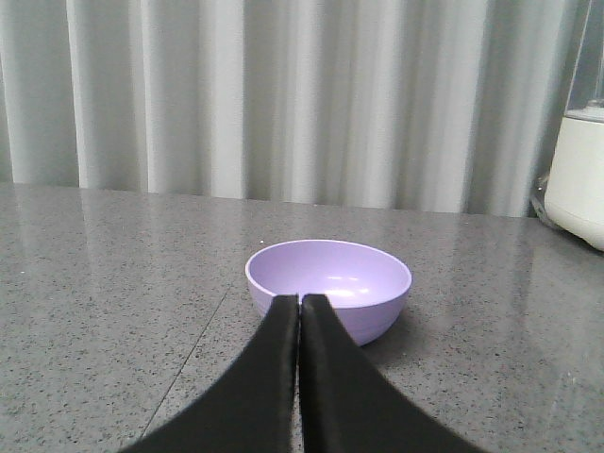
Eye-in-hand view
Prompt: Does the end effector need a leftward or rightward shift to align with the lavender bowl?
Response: Right

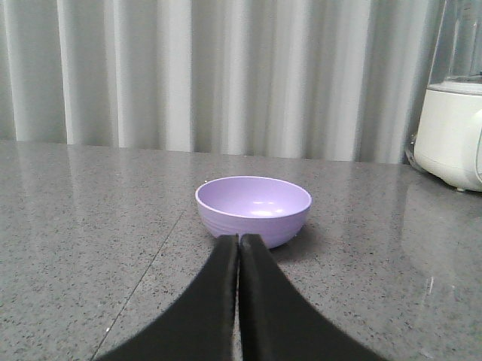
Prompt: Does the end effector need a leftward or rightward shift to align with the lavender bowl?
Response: Right

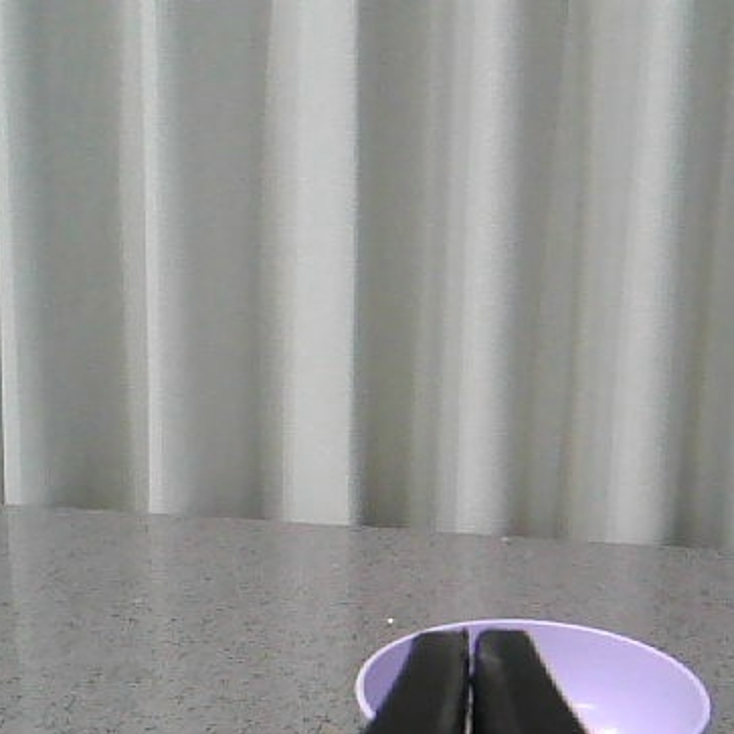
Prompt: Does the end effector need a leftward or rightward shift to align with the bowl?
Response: Right

